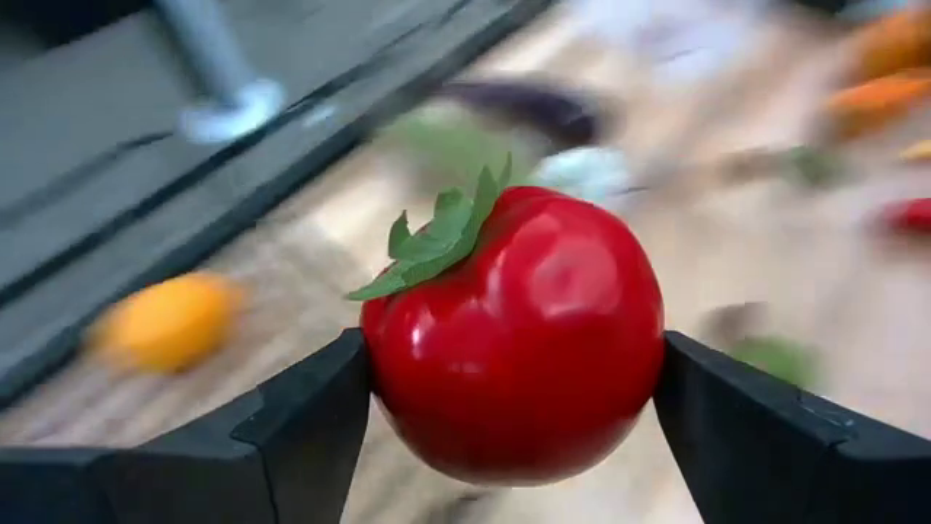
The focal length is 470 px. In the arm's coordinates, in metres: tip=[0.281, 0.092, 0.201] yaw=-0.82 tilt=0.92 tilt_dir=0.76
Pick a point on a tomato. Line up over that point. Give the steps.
Tomato: at (515, 347)
Spot straight below the gripper: (513, 348)
Gap right in the image ≈ -0.002 m
Gap up in the image ≈ -0.011 m
Image right, in the arm's axes = (cos(yaw), sin(yaw)) = (cos(-0.82), sin(-0.82)) = (0.682, -0.731)
Image up, in the arm's axes = (-sin(yaw), cos(yaw)) = (0.731, 0.682)
Move = gap right × image right + gap up × image up = -0.002 × (0.682, -0.731) + (-0.011) × (0.731, 0.682) = (-0.009, -0.006) m
New position = tip + move = (0.281, 0.092) + (-0.009, -0.006) = (0.272, 0.086) m
Length of the move = √((-0.009)² + (-0.006)²) = 0.011 m
Lined up to begin with (within 0.02 m)? 0.011 < 0.02, so yes
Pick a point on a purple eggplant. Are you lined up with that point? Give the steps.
Purple eggplant: at (538, 104)
Spot straight below the gripper: (513, 348)
Gap right in the image ≈ 0.048 m
Gap up in the image ≈ 0.300 m
Image right, in the arm's axes = (cos(yaw), sin(yaw)) = (cos(-0.82), sin(-0.82)) = (0.682, -0.731)
Image up, in the arm's axes = (-sin(yaw), cos(yaw)) = (0.731, 0.682)
Move = gap right × image right + gap up × image up = 0.048 × (0.682, -0.731) + 0.300 × (0.731, 0.682) = (0.252, 0.170) m
New position = tip + move = (0.281, 0.092) + (0.252, 0.170) = (0.533, 0.262) m
Length of the move = √(0.252² + 0.170²) = 0.304 m
Lined up (within 0.02 m)? 0.304 ≥ 0.02, so no
